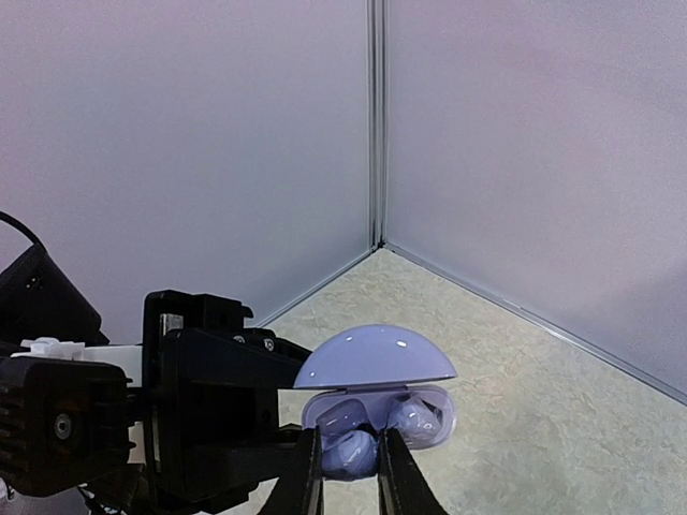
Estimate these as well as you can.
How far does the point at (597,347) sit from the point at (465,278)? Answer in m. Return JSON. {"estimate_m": 0.343}
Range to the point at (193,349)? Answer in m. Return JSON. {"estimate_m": 0.129}
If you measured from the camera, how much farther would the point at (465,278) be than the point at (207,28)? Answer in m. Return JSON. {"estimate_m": 0.373}
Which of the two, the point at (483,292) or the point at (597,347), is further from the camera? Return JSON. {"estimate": "point at (483,292)"}
